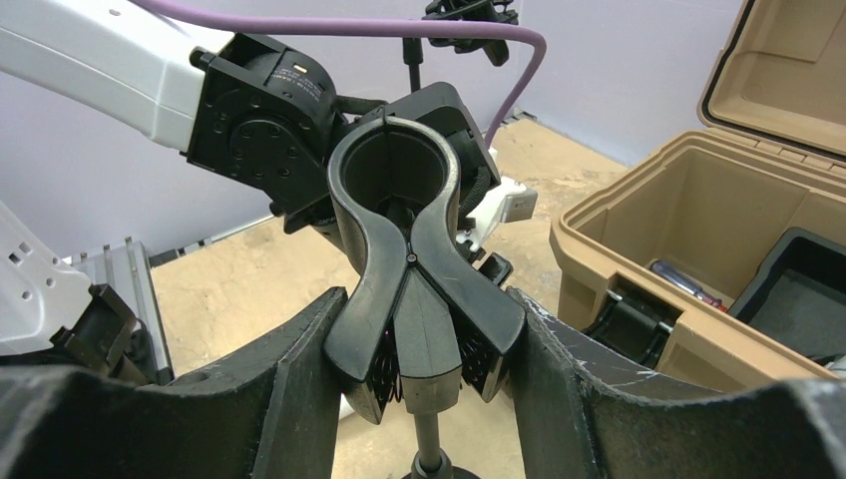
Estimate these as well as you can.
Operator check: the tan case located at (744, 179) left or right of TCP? Right, that's it.
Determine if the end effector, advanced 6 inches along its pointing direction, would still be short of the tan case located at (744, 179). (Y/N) Y
